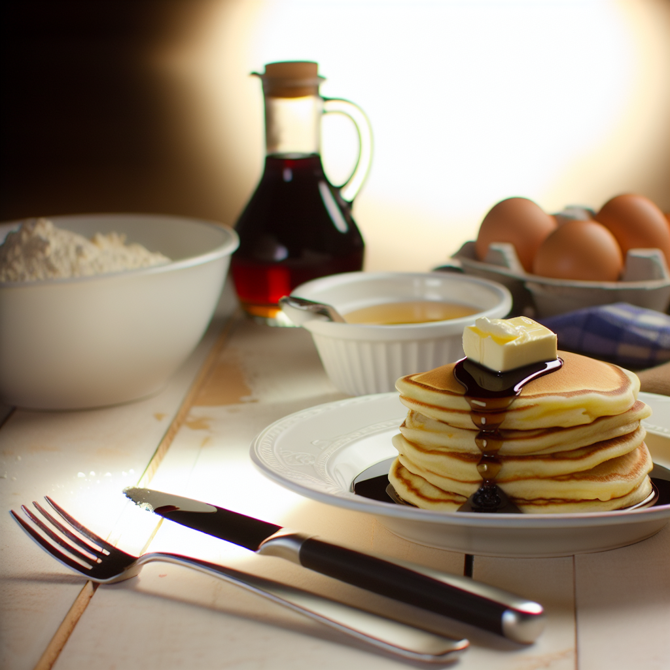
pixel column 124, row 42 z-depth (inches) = 44.4
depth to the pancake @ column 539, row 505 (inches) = 19.0
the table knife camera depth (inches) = 17.6
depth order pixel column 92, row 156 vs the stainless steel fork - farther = pixel column 92, row 156
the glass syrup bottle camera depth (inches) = 33.4
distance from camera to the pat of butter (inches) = 19.5
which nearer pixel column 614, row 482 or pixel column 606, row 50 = pixel column 614, row 482
